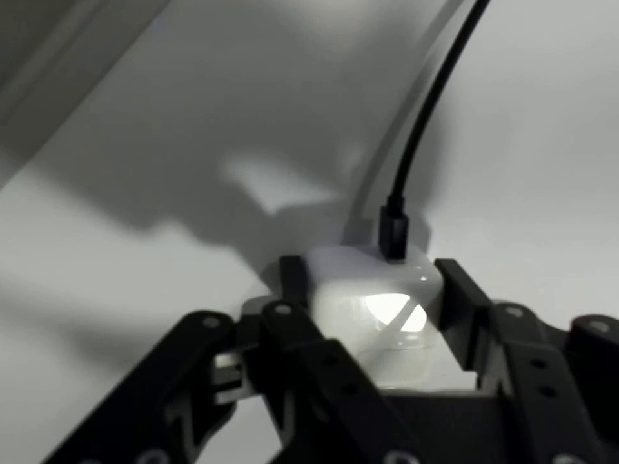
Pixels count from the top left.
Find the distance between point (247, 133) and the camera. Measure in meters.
0.157 m
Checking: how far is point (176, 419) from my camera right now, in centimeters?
9.0 cm
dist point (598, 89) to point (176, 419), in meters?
0.170 m
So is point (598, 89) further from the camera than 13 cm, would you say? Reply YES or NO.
YES
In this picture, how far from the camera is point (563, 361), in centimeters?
9.9 cm
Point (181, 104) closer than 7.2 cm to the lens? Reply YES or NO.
NO
